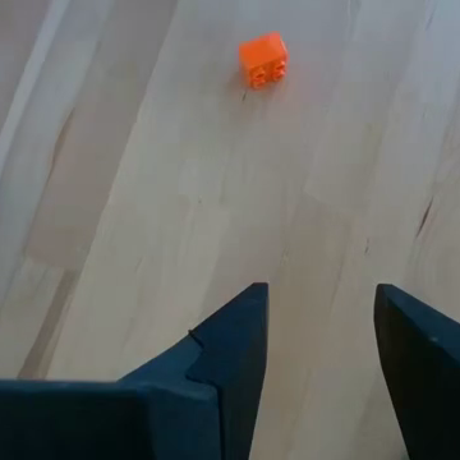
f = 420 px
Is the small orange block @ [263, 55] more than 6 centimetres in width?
no
